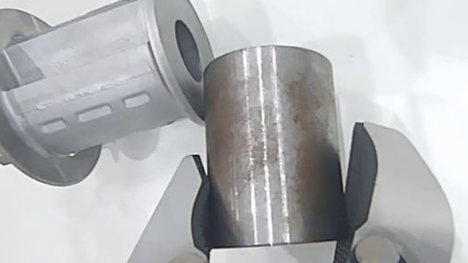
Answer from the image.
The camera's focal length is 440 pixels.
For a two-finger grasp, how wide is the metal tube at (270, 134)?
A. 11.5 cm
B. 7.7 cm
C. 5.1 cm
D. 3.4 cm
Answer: D
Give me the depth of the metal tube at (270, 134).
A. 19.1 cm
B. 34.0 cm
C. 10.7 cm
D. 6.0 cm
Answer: C
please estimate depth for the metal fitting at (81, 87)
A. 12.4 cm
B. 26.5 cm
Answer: A
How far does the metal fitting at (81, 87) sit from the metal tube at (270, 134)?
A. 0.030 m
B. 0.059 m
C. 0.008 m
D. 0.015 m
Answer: B
